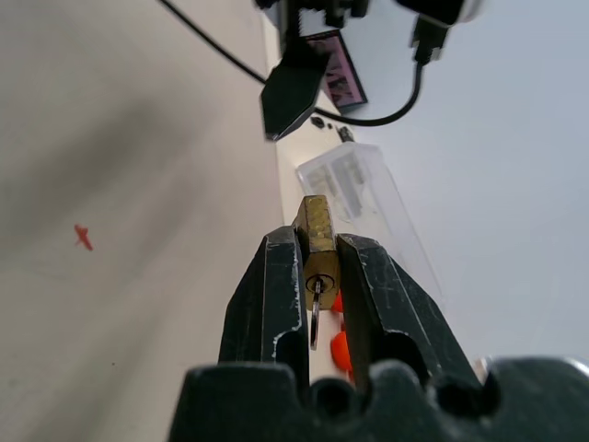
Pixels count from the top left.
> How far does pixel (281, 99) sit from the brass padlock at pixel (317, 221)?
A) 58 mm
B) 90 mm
B)
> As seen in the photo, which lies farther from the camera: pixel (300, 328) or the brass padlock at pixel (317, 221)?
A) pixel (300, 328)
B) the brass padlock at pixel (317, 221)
B)
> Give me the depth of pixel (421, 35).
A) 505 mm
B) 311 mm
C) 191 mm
C)
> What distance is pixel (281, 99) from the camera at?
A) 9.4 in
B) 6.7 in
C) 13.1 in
B)
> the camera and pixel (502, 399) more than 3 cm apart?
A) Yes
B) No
A)
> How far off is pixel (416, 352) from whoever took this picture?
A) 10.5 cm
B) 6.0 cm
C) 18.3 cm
B)
